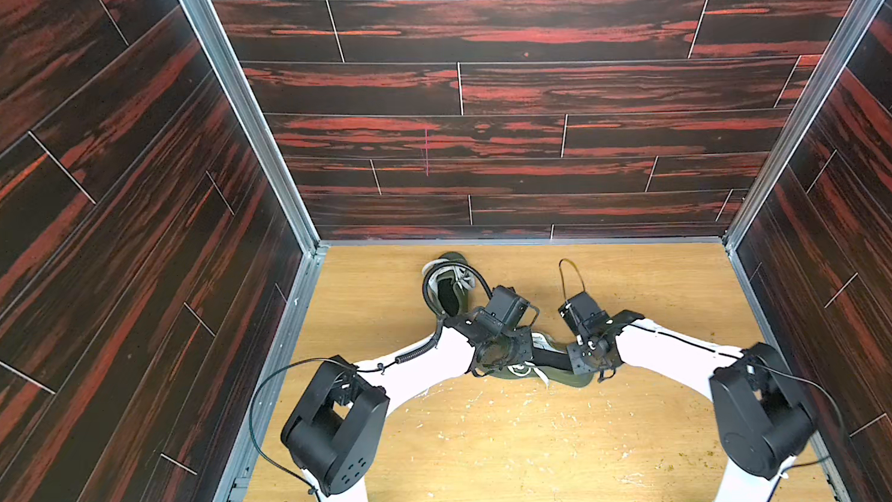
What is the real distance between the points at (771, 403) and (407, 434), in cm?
65.5
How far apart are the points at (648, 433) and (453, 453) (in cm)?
39.7
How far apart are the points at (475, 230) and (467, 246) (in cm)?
5.0
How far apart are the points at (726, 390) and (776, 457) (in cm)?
9.2
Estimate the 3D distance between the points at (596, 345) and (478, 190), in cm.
57.5
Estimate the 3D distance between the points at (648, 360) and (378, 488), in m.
0.557
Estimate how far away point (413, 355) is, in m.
0.561
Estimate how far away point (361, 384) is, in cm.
50.2
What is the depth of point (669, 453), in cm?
86.6
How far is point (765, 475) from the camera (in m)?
0.488
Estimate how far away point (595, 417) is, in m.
0.912
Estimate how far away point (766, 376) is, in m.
0.529
